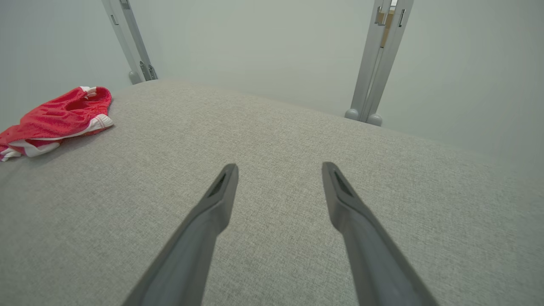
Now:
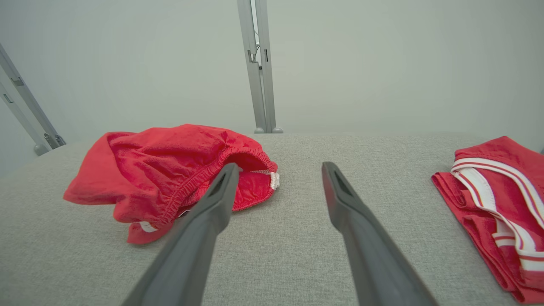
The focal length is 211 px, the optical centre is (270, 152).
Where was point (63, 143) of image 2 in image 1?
[154, 75]
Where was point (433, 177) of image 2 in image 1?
out of view
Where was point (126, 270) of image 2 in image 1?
hidden
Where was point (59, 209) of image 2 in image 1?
[135, 160]
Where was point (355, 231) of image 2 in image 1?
on the gripper
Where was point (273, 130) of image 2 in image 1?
[371, 116]
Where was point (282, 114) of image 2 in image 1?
[391, 100]
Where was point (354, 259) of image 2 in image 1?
on the gripper
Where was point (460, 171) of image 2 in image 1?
out of view
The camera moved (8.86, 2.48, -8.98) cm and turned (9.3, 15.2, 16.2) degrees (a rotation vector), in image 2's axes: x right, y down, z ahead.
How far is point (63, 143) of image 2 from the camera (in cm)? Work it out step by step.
In image 1: (154, 75)
Lens distortion: too large to triangulate
Depth ≈ 97.7 cm
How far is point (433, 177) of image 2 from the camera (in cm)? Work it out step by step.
In image 1: out of view, so can't triangulate
Depth ≈ 29.0 cm
